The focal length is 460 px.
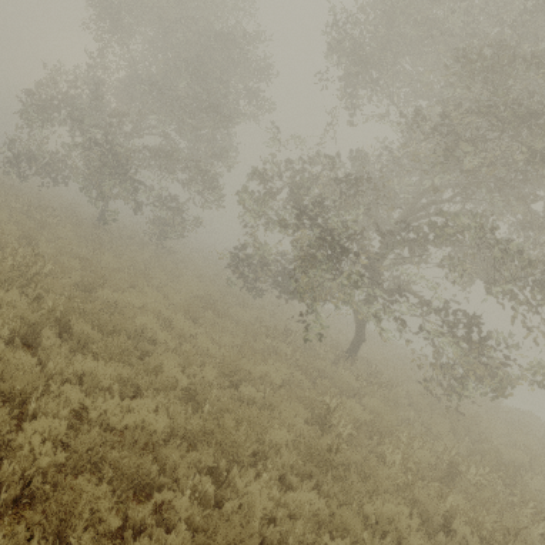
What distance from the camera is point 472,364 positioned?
41.0 feet

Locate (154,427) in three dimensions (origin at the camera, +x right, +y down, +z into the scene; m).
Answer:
(-1.34, 1.71, 5.08)

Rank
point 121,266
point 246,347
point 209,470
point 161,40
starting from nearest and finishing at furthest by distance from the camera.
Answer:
point 209,470, point 246,347, point 121,266, point 161,40

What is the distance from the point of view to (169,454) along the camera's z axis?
5037 mm

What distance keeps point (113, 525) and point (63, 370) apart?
2787mm

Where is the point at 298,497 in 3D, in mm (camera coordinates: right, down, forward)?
(242, 2558, 5581)

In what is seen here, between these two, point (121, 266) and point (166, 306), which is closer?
point (166, 306)

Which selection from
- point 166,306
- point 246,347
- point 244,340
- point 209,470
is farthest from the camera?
point 244,340

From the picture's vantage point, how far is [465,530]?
677cm

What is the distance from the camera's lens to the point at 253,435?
6551 millimetres

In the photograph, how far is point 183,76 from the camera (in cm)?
1848

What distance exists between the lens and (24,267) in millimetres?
8503

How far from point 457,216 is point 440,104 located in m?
3.20

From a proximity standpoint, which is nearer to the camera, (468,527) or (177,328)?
(468,527)

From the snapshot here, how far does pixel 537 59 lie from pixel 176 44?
1501 cm

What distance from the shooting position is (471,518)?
7.03m

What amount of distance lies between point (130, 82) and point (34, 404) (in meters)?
23.4

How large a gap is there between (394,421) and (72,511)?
743 cm

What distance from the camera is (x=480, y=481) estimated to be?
9293mm

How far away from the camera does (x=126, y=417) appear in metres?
4.83

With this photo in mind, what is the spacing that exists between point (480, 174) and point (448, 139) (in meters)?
1.22

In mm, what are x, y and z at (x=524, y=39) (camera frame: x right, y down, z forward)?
(5873, -5609, 11541)

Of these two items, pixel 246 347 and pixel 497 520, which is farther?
pixel 246 347
